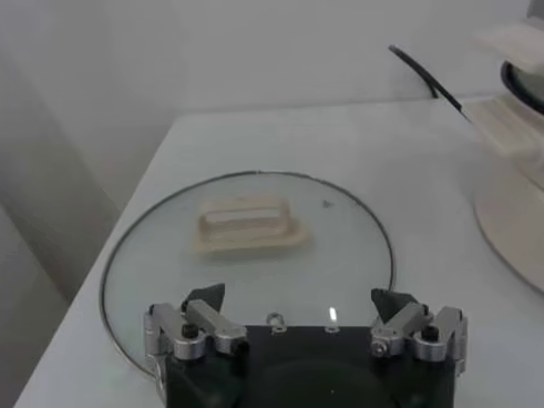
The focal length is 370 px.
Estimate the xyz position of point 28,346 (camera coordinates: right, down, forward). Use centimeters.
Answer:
(-43.4, 25.3, 65.1)

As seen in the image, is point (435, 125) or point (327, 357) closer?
point (327, 357)

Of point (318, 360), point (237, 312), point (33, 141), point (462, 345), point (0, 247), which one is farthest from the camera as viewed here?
point (33, 141)

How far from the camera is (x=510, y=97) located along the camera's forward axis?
0.297 meters

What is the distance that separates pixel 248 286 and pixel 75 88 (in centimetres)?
49.5

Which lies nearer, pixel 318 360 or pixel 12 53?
pixel 318 360

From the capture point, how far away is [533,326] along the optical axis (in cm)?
29.0

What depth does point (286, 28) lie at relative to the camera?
1.812 ft

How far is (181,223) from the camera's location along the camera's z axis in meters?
0.408

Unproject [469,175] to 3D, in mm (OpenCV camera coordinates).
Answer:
(245, -35, 445)

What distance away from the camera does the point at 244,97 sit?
622mm

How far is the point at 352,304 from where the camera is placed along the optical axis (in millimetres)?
314

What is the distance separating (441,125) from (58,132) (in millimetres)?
656

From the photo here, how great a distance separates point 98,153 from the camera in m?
0.694

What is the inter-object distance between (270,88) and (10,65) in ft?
1.386

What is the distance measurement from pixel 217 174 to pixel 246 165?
0.041 meters

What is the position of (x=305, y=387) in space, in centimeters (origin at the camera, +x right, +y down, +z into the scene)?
(1.2, 6.5, 12.7)

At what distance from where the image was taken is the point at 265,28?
55.3 centimetres

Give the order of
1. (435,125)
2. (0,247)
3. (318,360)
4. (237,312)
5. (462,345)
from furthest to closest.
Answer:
(0,247)
(435,125)
(237,312)
(462,345)
(318,360)

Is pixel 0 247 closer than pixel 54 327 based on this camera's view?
Yes

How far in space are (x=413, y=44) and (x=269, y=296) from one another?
0.465 meters

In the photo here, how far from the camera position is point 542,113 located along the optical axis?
26.1cm

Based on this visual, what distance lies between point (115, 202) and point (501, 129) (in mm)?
705
